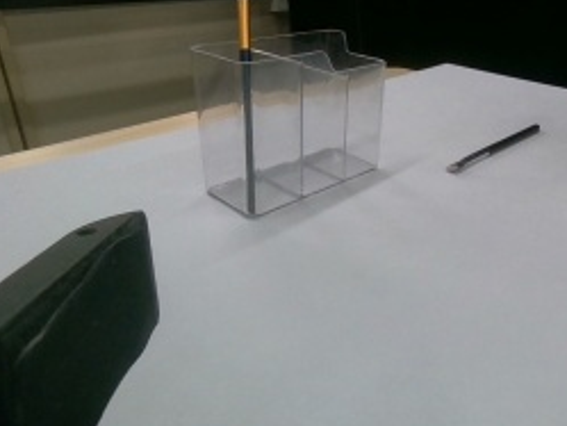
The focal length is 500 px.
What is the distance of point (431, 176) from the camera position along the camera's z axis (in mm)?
376

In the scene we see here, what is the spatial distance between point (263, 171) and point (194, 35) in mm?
1554

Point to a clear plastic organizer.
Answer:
(290, 115)

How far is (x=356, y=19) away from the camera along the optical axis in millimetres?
1578

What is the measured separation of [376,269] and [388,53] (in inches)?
56.33

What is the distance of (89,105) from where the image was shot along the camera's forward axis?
1.575 meters

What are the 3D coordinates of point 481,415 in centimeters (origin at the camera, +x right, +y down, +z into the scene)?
(7.7, 7.9, 18.6)

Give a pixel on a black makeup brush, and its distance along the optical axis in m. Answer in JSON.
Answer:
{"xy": [495, 146], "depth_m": 0.412}

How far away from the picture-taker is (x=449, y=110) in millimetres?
519

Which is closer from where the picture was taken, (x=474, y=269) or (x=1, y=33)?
(x=474, y=269)

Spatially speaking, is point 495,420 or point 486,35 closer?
point 495,420

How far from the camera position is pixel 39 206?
1.145 ft

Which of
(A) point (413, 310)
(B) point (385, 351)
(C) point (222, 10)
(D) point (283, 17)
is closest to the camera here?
(B) point (385, 351)

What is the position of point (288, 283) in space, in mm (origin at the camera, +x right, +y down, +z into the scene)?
(3, 37, 265)

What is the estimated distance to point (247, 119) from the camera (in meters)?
0.291

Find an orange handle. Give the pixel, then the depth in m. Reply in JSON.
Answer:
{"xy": [244, 33], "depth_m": 0.332}

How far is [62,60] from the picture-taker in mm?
1474

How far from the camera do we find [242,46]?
330 mm

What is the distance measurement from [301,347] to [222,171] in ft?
0.485

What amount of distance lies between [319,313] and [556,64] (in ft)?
3.872
